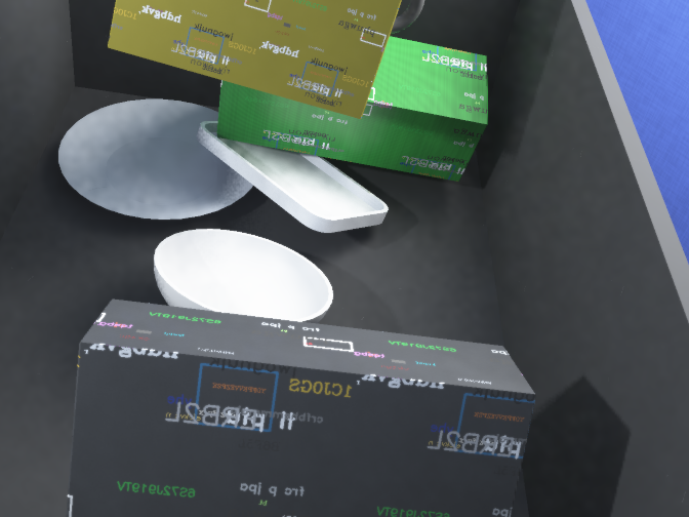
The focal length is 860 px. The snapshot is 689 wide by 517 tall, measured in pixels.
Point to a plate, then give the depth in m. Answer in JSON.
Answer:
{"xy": [149, 161], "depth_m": 0.725}

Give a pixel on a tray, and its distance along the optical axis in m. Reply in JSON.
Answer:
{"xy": [298, 183], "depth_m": 0.690}

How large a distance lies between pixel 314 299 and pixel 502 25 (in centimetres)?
31.2

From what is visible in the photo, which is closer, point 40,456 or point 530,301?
point 40,456

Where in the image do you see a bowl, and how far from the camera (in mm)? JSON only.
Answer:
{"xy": [240, 276], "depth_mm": 623}

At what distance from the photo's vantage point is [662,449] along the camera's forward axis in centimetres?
37.1

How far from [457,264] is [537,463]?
0.208m

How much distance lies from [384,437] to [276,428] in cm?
4.8

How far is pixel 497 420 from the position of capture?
1.255 ft

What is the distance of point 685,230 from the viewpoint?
1020 millimetres

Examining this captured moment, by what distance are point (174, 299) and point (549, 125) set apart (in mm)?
282

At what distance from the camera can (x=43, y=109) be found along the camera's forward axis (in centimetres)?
70.4

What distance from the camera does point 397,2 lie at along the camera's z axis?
1.653ft

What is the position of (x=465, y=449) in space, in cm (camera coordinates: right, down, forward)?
(5.5, 8.6, 38.5)

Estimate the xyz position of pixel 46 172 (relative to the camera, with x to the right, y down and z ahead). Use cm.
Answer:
(-24.1, -6.9, 70.1)

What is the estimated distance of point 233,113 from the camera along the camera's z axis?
0.679 m

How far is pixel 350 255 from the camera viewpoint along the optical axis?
0.683m

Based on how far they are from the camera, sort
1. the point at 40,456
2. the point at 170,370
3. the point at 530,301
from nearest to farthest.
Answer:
the point at 170,370, the point at 40,456, the point at 530,301

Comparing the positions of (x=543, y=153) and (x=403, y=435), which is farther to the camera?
(x=543, y=153)

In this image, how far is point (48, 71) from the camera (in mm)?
704
